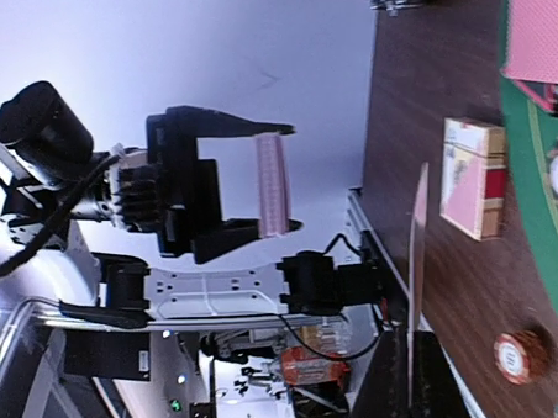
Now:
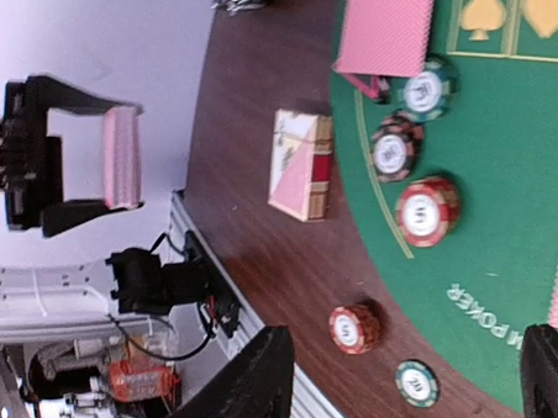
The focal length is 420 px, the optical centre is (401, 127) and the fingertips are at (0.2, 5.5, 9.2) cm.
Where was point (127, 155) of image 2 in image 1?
[273, 184]
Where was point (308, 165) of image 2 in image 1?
[480, 181]
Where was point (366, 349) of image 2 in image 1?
[529, 381]
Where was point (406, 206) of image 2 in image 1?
out of view
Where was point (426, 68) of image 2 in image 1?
out of view
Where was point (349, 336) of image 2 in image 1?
[514, 365]
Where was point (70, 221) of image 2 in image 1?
[225, 250]
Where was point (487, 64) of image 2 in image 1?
out of view
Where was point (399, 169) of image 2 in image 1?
out of view
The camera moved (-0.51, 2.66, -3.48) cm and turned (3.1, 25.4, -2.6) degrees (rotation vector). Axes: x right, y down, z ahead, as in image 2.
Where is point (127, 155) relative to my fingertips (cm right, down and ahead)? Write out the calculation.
In image 1: (273, 184)
Lens distortion: too large to triangulate
Estimated depth ≈ 21.7 cm
Right of the camera ≈ -16.7 cm
Down from the camera ≈ 1.7 cm
Offset = (right, down, depth) − fingertips = (-16.7, 1.7, 21.7) − (0.2, 5.5, 9.2) = (-16.9, -3.8, 12.5) cm
Would the fingertips close on that exact spot? no
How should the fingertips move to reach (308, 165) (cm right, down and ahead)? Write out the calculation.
In image 1: (480, 181)
Lens distortion: small
Without the rotation = (480, 181) rotated by (-3.1, -25.4, 2.6) degrees = (287, 205)
Parallax in y = 205 − 165 = 40 px
Pixels from centre = 205 − 127 = 78 px
Depth = (focal length × move down − pixels from centre × move ahead) / parallax = (420 × 2.66 − 78 × (-3.48)) / 40 = (1117.2 − (-271.44)) / 40 = 1388.64 / 40 = 34.7 cm
Right of the camera ≈ -7.9 cm
Down from the camera ≈ 3.2 cm
Offset = (right, down, depth) − fingertips = (-7.9, 3.2, 34.7) − (0.2, 5.5, 9.2) = (-8.1, -2.3, 25.5) cm
Would the fingertips close on that exact spot? no
